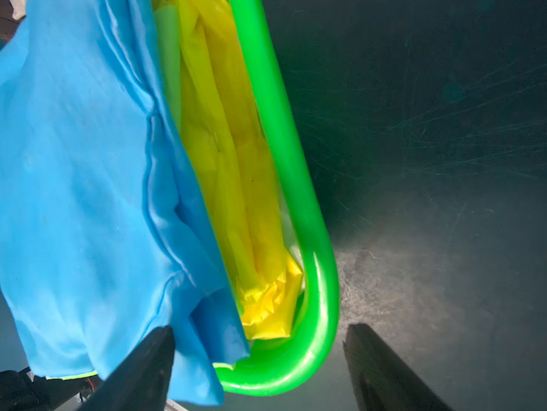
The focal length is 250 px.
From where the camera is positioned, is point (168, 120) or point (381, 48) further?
point (381, 48)

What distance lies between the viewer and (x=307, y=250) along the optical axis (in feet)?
0.367

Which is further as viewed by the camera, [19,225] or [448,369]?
[448,369]

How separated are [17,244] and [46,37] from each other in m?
0.122

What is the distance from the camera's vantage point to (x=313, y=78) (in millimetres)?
205

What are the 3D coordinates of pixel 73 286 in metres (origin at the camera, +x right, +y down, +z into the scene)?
(-0.106, 0.040, 0.125)

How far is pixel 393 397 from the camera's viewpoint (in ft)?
0.235

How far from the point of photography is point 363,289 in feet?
0.678

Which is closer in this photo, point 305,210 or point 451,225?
point 305,210

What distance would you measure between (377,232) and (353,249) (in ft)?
0.071

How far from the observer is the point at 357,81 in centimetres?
19.2

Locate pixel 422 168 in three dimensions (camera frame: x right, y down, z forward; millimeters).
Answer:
(100, -24, 181)

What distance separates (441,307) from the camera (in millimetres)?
186

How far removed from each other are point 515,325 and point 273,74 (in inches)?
7.96

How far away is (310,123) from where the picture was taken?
0.210m

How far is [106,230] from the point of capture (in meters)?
0.111

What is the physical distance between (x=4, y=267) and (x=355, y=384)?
229mm

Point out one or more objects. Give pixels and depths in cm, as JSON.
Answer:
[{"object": "blue raincoat", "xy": [68, 182], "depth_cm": 12.0}]
